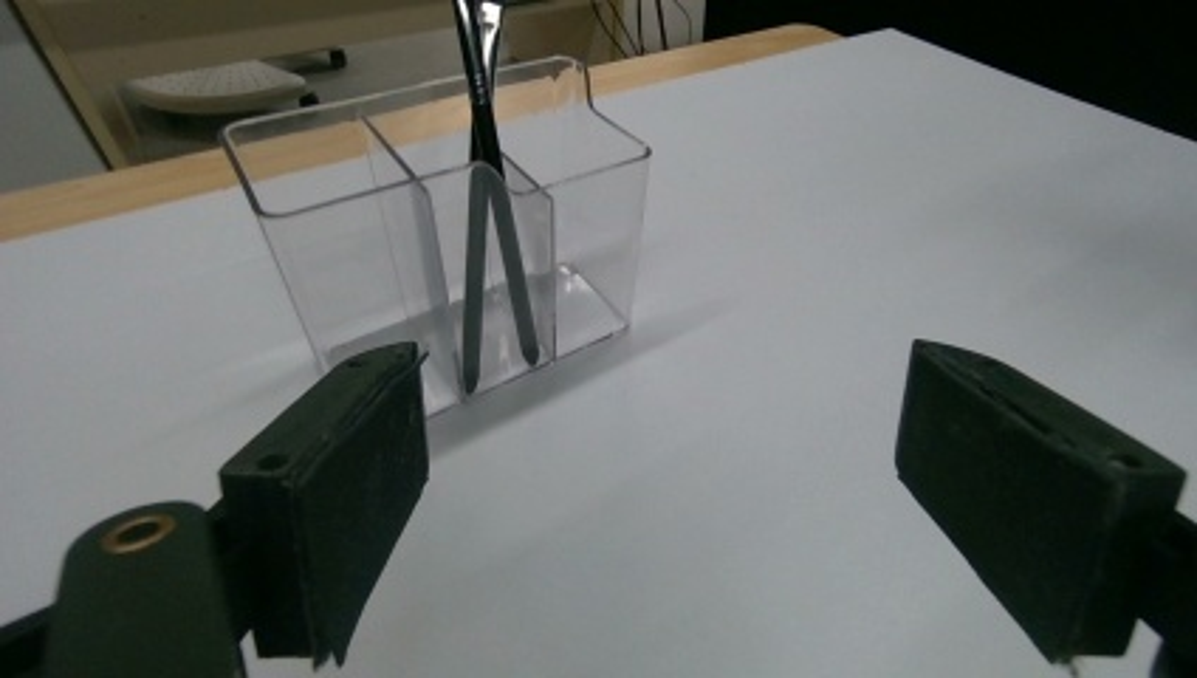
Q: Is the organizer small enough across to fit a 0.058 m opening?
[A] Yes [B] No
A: B
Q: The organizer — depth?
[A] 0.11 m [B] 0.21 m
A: B
